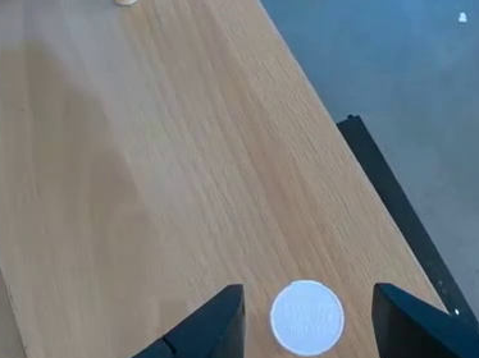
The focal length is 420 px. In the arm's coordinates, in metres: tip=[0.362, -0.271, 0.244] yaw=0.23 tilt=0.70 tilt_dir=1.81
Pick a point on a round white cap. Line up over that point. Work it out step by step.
Round white cap: at (308, 316)
Spot straight below the gripper: (307, 319)
Error right in the picture ≈ 0.000 m
Error up in the picture ≈ 0.001 m
Picture right, in the arm's axes = (cos(yaw), sin(yaw)) = (cos(0.23), sin(0.23)) = (0.974, 0.228)
Picture up, in the arm's axes = (-sin(yaw), cos(yaw)) = (-0.228, 0.974)
Move = error right × picture right + error up × picture up = 0.000 × (0.974, 0.228) + 0.001 × (-0.228, 0.974) = (0.000, 0.001) m
Goal = tip + move = (0.362, -0.271) + (0.000, 0.001) = (0.362, -0.270) m
Length of the move = √(0.000² + 0.001²) = 0.001 m
Lined up before the move (within 0.02 m)? 0.001 < 0.02, so yes
